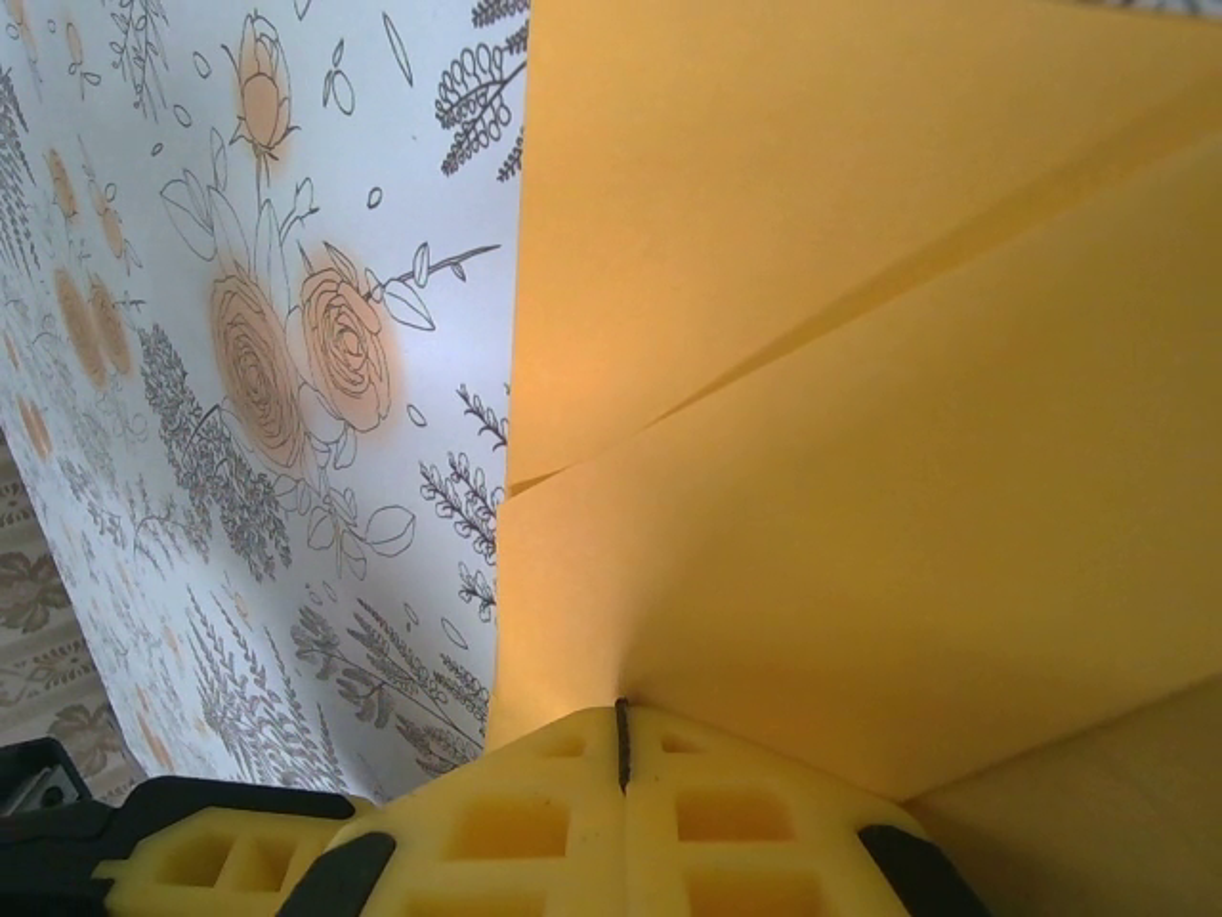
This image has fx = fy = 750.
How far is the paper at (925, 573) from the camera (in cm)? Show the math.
Actual size ≈ 3.6 cm
Endpoints: (807, 346), (1018, 751)
Apparent size = √((1018 - 807)² + (751 - 346)²) = 457 px
Distance = focal length · actual size / apparent size = 750 · 3.6 / 457 = 5.9 cm
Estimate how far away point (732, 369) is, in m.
0.065
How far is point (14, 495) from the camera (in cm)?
57.7
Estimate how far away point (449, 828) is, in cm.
6.4
